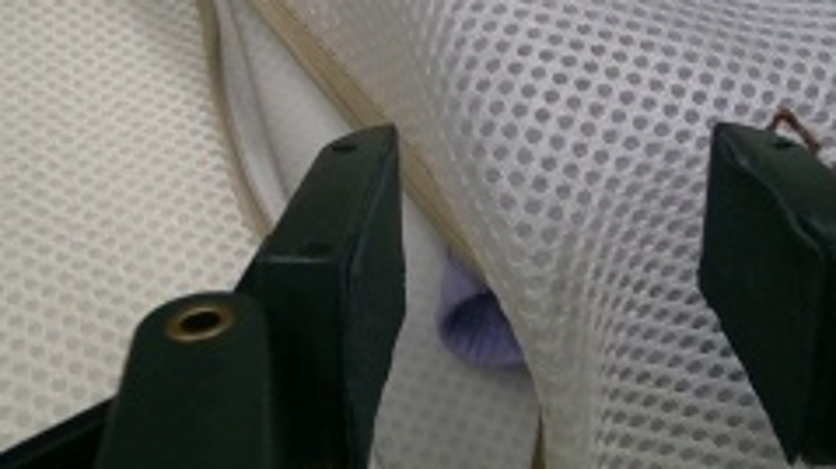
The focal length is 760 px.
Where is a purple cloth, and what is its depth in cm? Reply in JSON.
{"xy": [473, 330], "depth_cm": 17.0}
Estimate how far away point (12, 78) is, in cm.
19.7
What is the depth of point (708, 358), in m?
0.116
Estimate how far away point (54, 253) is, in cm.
16.9
